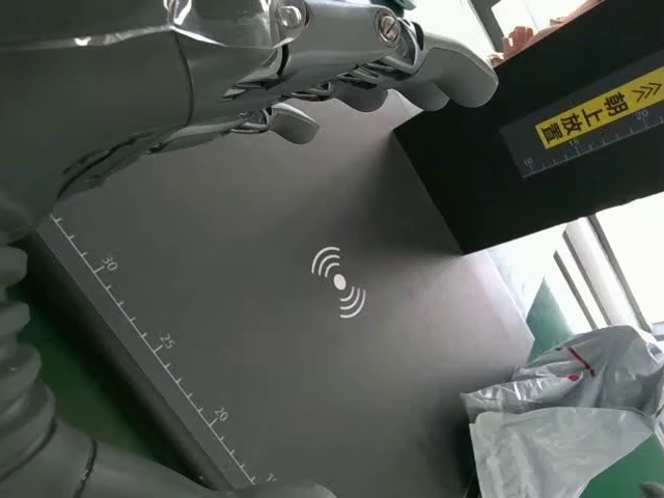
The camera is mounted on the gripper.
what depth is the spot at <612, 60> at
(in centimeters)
The spot at <612, 60> is at a depth of 28.0 cm.

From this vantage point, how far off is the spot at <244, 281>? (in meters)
The estimated depth of the spot at <244, 281> from the camera is 0.256 m.

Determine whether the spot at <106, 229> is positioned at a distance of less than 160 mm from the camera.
nope

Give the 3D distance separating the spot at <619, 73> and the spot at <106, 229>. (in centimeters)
The vector from the spot at <619, 73> to the spot at <106, 229> has a length of 31.8 cm.

